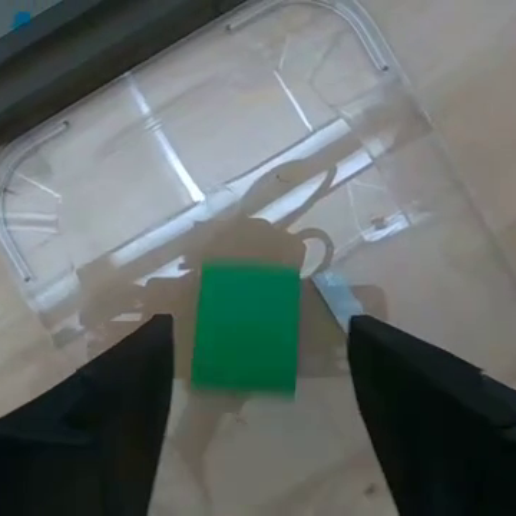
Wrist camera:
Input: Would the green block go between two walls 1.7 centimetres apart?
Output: no
